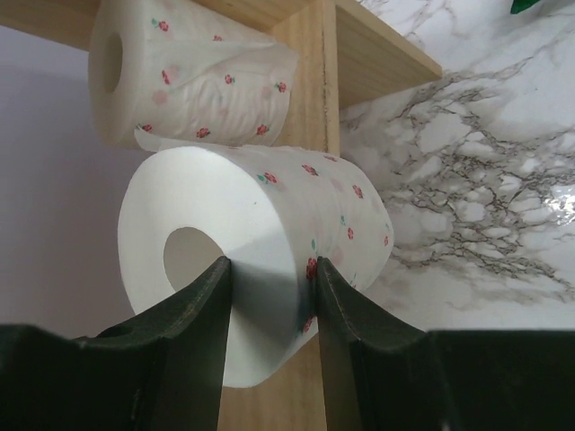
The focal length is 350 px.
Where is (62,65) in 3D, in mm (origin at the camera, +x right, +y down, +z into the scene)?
(-263, -179, 402)

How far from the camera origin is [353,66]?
367 millimetres

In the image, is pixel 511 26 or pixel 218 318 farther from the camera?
pixel 511 26

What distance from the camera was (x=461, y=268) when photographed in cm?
39.0

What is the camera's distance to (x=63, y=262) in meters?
0.40

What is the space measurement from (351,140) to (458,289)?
9.33 inches

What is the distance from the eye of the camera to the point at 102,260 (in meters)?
0.42

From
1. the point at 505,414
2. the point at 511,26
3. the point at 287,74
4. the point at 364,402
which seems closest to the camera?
the point at 505,414

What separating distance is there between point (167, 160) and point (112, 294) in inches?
13.60

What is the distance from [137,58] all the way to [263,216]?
140mm

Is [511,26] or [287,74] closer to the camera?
[287,74]

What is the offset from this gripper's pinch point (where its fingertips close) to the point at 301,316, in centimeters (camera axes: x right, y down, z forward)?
(1.1, 1.7, -1.9)

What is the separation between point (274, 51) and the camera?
257 millimetres

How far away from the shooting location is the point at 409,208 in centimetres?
43.2

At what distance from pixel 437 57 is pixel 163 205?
0.39m

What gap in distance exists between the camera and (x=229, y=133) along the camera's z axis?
256 mm

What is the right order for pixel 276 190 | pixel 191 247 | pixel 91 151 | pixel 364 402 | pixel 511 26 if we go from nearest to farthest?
pixel 364 402 → pixel 276 190 → pixel 191 247 → pixel 511 26 → pixel 91 151

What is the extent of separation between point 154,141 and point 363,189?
125 millimetres

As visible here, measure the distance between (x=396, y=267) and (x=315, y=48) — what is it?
0.29 m

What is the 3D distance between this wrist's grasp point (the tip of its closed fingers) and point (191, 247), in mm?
40

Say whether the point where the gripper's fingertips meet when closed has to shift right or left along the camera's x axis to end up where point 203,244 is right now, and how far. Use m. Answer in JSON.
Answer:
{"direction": "left", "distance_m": 0.032}

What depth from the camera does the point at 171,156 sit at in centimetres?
14.3

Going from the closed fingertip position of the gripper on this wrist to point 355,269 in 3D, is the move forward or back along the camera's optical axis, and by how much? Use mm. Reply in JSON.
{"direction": "forward", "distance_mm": 36}

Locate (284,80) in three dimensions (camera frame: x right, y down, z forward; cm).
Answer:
(-0.4, -10.5, 26.5)

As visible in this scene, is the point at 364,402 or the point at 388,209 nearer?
the point at 364,402

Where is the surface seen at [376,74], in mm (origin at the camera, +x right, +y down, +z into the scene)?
(96, -161, 386)

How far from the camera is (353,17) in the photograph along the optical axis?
0.28 meters
